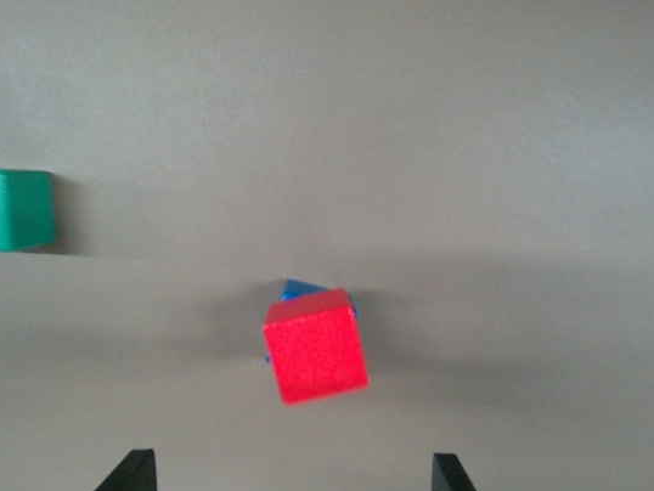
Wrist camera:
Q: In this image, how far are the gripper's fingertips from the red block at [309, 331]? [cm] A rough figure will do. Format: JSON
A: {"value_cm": 10}
